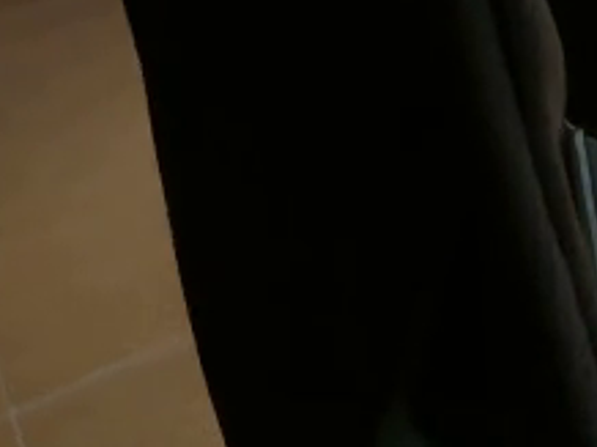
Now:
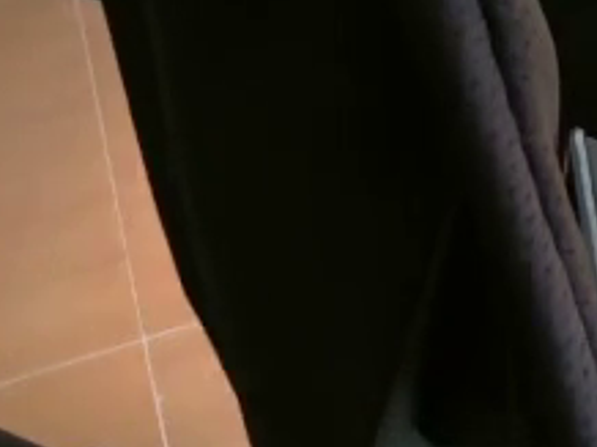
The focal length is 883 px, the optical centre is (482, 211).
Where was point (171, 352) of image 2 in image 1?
[43, 422]
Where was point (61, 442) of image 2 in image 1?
out of view
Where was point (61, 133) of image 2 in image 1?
out of view
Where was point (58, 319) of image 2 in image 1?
out of view
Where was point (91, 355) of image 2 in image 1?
out of view
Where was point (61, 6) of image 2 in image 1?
out of view
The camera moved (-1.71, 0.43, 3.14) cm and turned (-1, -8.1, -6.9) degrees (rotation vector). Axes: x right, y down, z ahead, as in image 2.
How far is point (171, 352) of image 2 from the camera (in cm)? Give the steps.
In image 1: (43, 422)
Lens distortion: small
Without the rotation = (43, 422) rotated by (1, 8.1, 6.9) degrees = (171, 350)
Parallax in y = 350 − 352 = -2 px, too small to triangulate
Estimated depth ≈ 124.7 cm
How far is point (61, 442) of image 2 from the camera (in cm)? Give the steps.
In image 1: out of view, so can't triangulate
Estimated depth ≈ 116.3 cm
